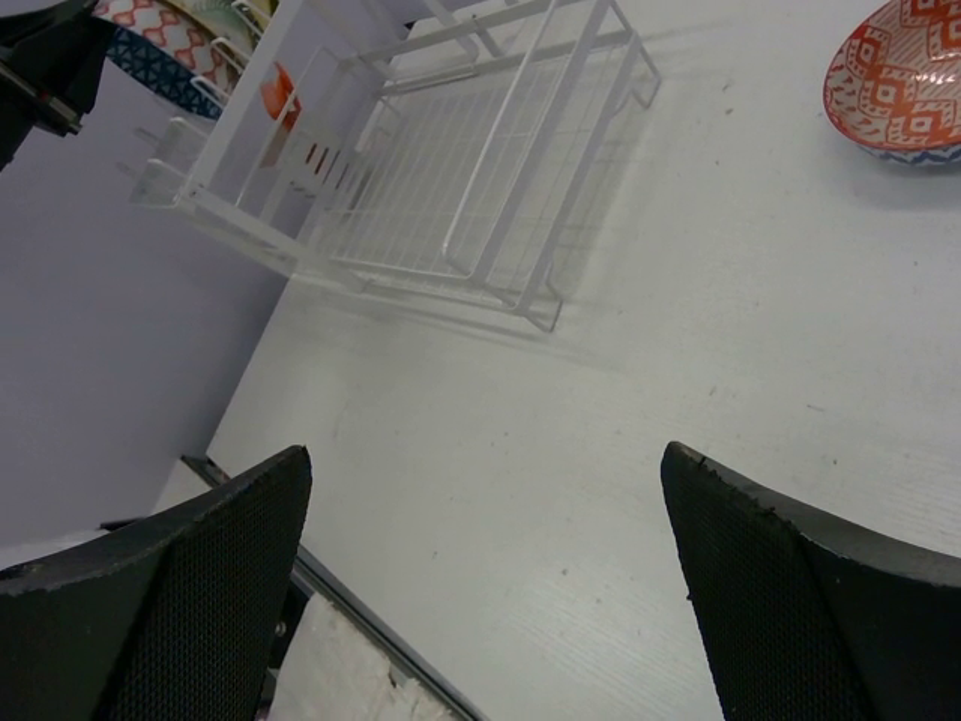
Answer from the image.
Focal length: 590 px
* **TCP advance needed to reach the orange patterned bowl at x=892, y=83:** 29.2 cm.
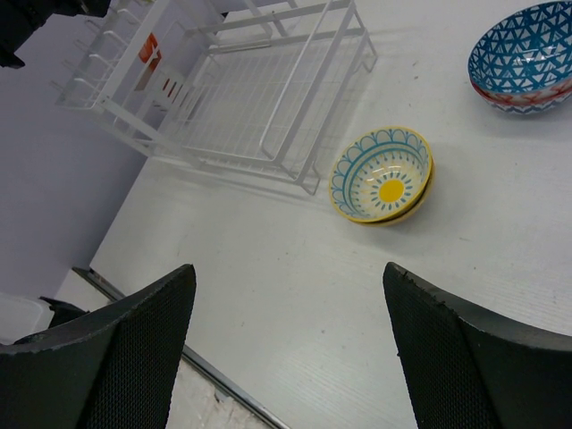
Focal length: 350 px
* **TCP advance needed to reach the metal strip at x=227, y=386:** 4.5 cm.
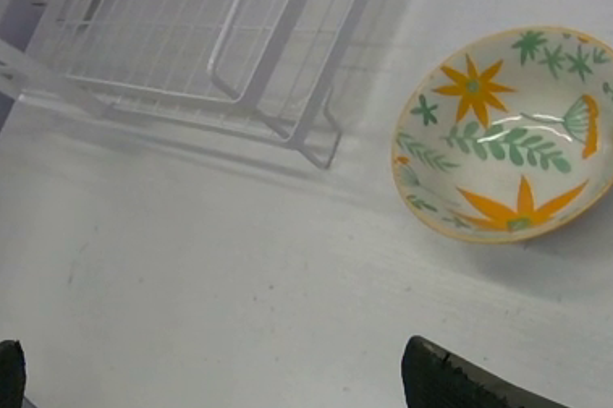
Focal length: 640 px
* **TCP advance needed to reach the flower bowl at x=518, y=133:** 20.7 cm.
